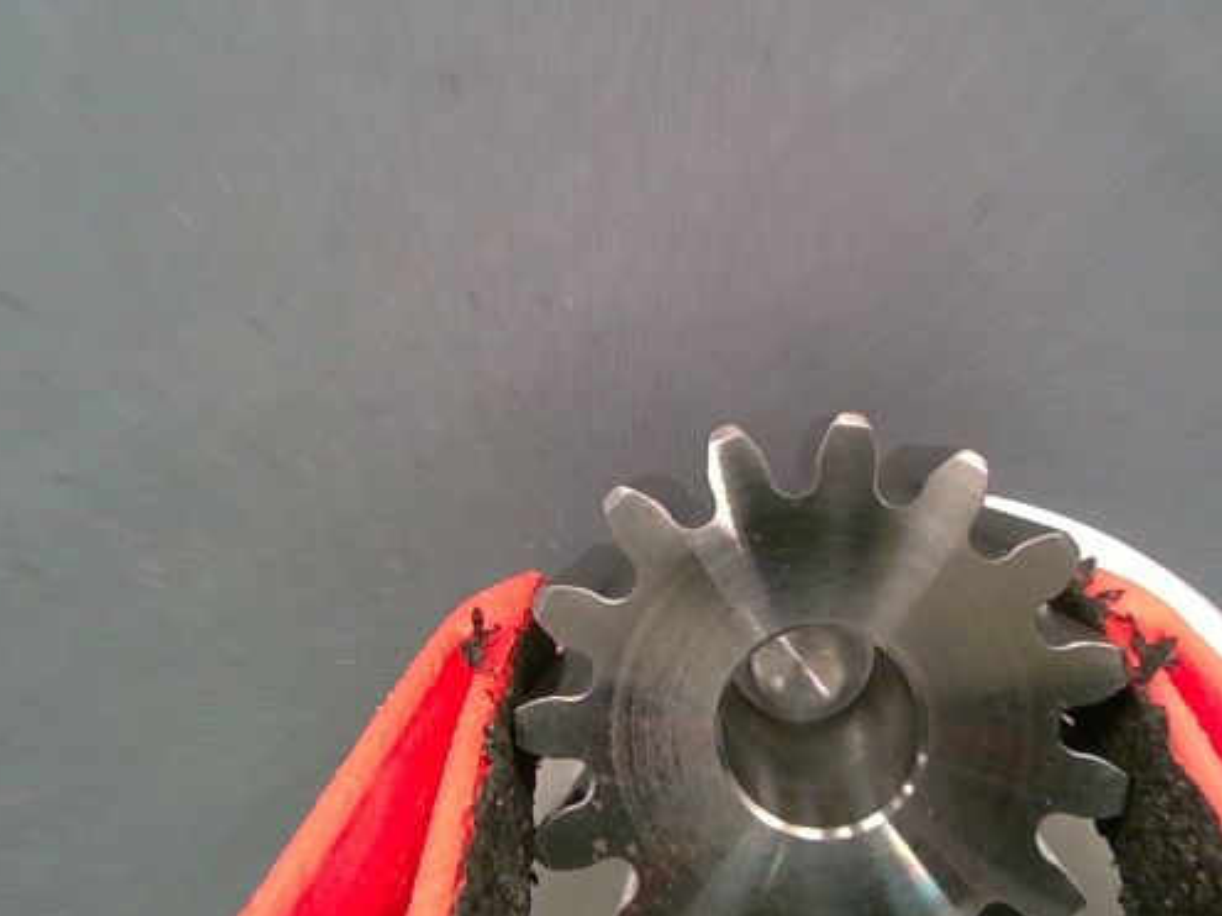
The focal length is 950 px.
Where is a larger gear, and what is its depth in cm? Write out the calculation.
Position in the image: (786, 825)
Endpoints: (581, 688), (1119, 688)
Size in pixels = 1119 - 581 = 538 px
Actual size: about 4.2 cm
Distance = focal length * actual size / size in pixels = 950 * 4.2 / 538 = 7.4 cm
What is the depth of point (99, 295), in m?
0.14
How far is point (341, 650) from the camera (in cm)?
13.3
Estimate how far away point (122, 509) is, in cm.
13.4
